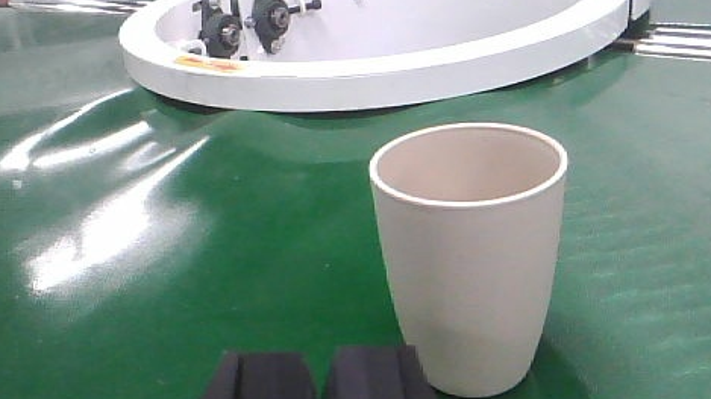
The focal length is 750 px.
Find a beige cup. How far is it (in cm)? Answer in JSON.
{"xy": [470, 254], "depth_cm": 28.0}
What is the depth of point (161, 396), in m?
0.349
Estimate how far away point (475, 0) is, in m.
1.084
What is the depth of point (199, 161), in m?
0.584
